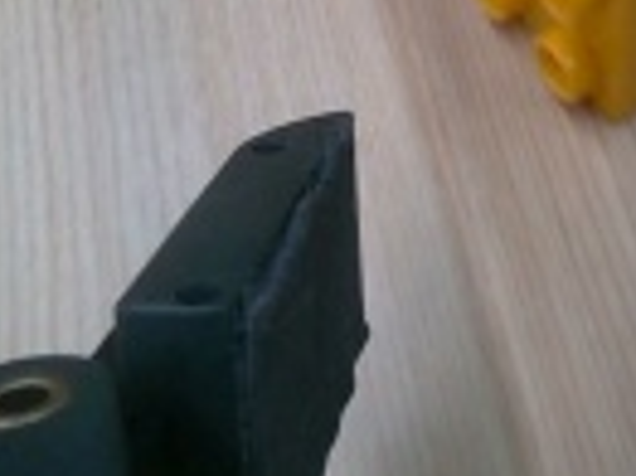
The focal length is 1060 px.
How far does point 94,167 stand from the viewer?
0.147m

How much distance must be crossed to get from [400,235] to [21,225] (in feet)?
0.158

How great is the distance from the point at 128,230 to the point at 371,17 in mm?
43

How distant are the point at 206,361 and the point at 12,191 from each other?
3.36 inches

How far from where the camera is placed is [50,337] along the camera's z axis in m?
0.137

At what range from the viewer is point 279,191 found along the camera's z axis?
0.083 meters

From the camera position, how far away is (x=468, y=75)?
0.464ft

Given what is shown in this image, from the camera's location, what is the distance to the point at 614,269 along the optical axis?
0.126 meters

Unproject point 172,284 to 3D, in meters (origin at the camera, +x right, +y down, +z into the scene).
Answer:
(-0.009, 0.003, 0.073)

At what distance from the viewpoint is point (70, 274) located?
0.140 metres

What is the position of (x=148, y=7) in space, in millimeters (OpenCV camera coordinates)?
(-24, -33, 157)

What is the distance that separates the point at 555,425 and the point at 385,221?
0.109 ft

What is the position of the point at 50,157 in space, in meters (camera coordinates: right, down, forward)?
(-0.034, -0.011, 0.149)

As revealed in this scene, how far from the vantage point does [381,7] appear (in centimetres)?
14.9

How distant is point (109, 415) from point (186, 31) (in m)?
0.096

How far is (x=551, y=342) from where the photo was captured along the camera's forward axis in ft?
0.405

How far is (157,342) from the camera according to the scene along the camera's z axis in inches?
2.77
